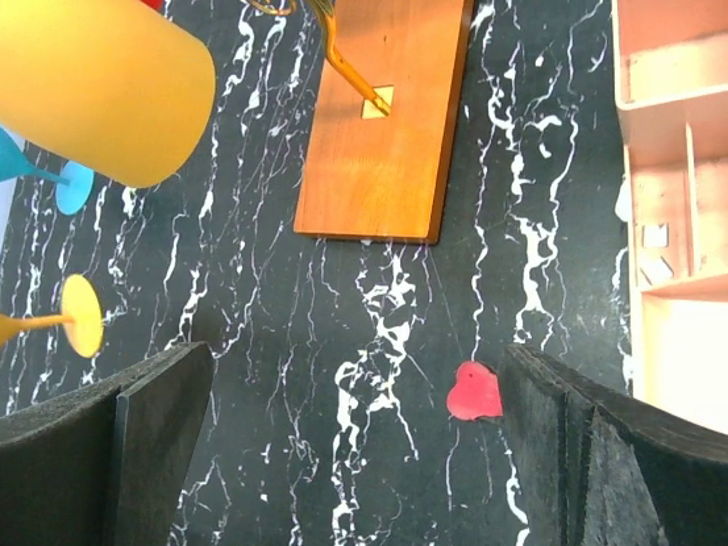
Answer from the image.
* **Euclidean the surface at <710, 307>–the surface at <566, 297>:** 80 mm
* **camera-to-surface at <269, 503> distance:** 407 mm
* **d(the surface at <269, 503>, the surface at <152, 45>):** 335 mm
